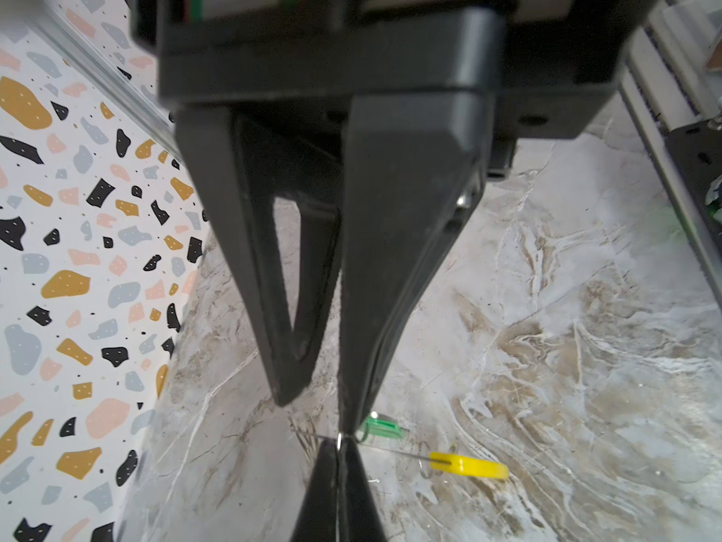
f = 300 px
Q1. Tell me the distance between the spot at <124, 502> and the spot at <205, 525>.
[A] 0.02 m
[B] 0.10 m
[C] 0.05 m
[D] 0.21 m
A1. D

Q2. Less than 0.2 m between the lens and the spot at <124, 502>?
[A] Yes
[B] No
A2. B

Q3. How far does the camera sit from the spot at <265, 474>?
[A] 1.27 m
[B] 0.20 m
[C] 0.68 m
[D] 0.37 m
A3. D

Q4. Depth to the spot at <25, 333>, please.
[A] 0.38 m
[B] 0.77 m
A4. A

